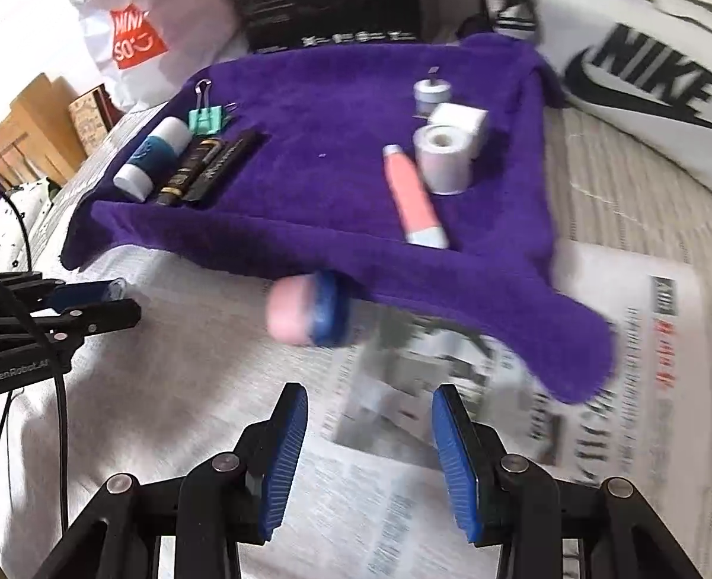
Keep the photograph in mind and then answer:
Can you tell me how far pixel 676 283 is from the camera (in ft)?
0.441

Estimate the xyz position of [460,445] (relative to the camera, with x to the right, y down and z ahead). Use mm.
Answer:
(26, 39, 83)

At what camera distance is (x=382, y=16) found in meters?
0.294

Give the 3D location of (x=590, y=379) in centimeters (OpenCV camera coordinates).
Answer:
(9.2, 3.5, 11.8)

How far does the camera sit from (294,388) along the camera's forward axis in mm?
112

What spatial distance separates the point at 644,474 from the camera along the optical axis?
104 millimetres

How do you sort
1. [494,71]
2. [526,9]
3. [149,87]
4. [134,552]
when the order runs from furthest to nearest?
[149,87]
[494,71]
[526,9]
[134,552]

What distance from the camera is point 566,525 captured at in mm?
59

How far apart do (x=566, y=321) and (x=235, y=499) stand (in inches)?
4.80

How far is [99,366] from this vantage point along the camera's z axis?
0.641ft

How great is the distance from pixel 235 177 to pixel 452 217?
0.159 m

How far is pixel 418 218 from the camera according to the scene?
178 mm

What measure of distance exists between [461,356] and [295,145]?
0.626 feet

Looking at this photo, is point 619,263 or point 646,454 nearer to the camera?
point 646,454

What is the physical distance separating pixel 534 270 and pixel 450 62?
0.678 feet

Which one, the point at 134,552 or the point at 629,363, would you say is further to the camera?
the point at 629,363

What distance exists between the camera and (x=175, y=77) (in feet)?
1.155
